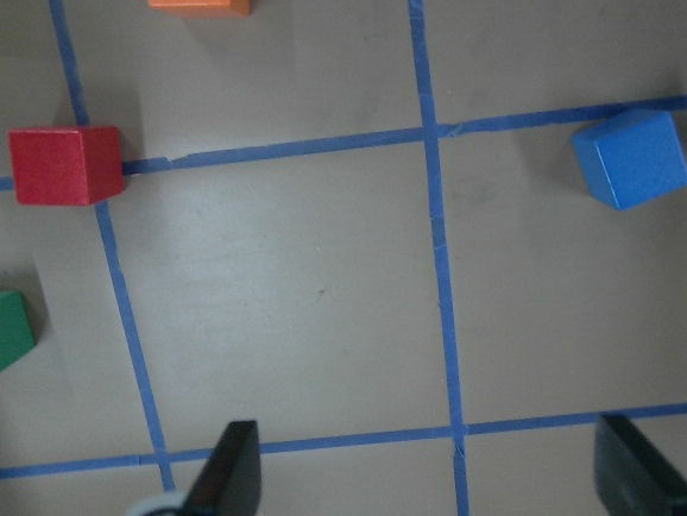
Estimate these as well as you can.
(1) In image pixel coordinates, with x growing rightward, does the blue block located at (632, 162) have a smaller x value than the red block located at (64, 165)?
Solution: no
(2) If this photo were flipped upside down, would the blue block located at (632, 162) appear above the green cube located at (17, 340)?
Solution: no
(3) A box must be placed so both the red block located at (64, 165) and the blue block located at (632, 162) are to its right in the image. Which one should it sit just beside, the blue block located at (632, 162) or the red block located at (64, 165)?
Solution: the red block
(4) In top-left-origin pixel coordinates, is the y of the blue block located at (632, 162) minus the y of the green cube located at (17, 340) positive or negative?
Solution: negative
